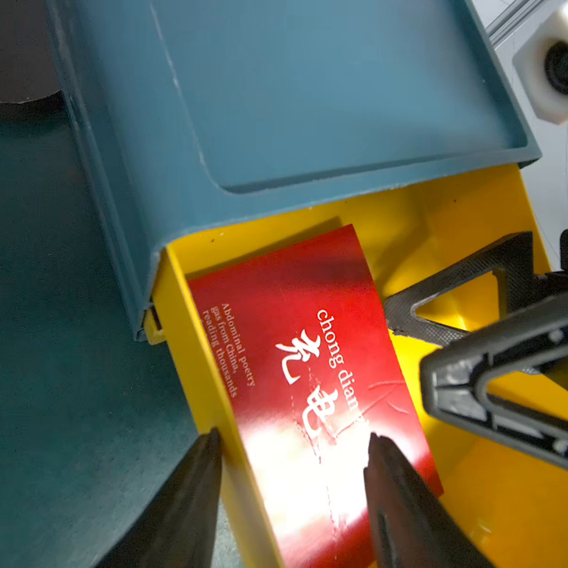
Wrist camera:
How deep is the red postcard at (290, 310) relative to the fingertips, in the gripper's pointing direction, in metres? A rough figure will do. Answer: 0.05 metres or so.
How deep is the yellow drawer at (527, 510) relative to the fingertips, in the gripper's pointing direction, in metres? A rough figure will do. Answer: 0.04 metres or so.
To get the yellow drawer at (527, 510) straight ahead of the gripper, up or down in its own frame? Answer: Move down.
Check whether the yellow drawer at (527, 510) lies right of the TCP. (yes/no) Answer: Yes.
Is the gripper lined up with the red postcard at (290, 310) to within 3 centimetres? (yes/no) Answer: Yes.
